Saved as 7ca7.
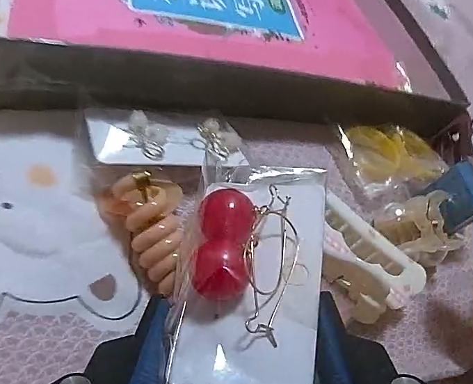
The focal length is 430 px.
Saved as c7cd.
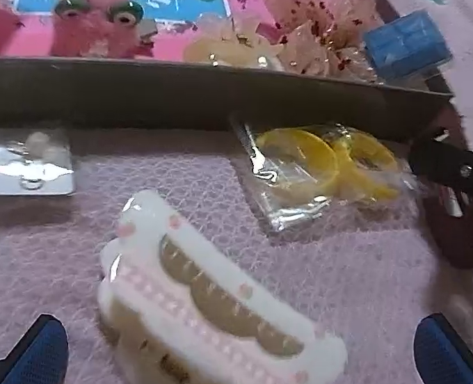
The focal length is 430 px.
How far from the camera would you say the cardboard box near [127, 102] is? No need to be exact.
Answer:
150 mm
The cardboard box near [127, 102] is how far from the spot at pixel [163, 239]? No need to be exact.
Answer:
63 mm
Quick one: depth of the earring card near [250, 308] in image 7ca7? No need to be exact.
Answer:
112 mm
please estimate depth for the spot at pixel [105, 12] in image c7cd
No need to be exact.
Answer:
159 mm
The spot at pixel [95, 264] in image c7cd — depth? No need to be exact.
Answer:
126 mm
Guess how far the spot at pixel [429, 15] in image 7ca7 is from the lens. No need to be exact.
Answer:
409 mm
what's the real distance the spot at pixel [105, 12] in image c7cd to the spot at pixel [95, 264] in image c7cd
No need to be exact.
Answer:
102 mm
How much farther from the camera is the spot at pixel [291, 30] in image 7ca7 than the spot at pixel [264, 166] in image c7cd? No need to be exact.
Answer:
117 mm
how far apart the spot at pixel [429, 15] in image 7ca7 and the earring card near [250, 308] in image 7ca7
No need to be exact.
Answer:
428 mm
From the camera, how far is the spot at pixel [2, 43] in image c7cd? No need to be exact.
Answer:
168 mm
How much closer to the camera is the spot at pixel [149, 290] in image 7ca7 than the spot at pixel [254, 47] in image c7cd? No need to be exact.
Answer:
35 mm
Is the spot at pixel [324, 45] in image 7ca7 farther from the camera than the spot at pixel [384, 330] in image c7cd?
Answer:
yes
